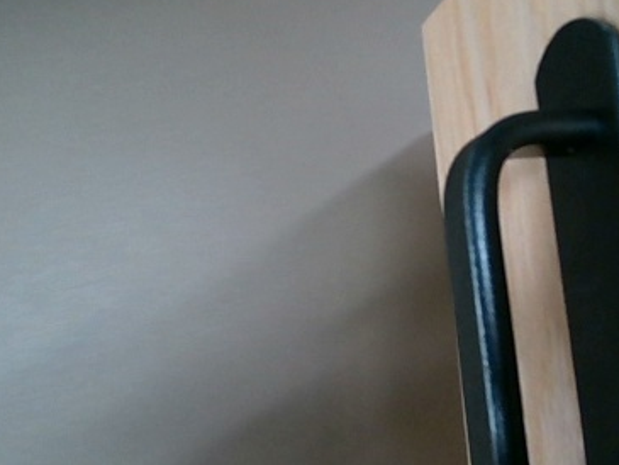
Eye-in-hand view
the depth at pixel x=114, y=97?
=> Roughly 14.6 in from the viewpoint.
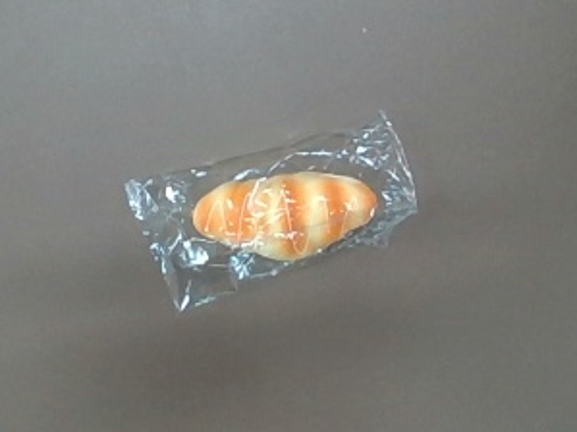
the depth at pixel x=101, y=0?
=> Roughly 20.6 in from the viewpoint.
